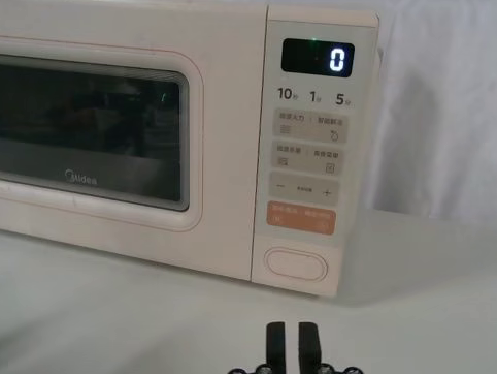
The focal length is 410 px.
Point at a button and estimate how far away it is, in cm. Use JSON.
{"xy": [303, 265], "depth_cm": 36.3}
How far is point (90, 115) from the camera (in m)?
0.365
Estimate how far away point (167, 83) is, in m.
0.335
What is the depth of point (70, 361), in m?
0.300
